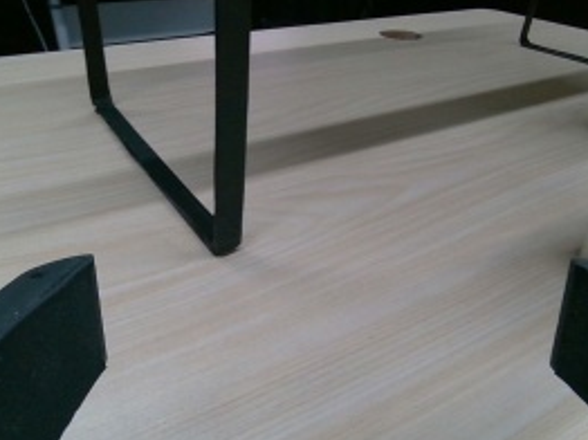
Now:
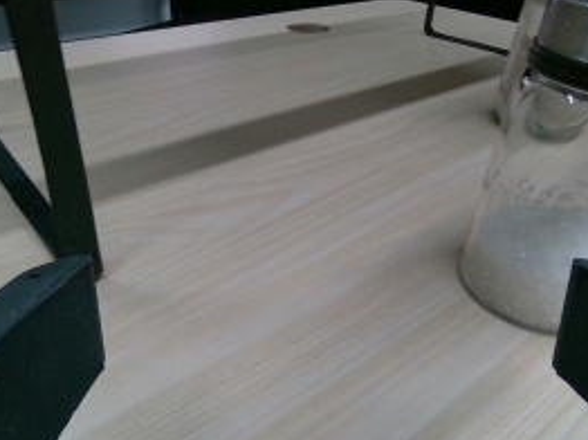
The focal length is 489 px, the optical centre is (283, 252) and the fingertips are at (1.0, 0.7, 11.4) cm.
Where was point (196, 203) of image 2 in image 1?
[312, 190]
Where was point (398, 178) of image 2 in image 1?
[502, 181]
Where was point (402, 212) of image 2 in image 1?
[510, 212]
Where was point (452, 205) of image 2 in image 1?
[563, 209]
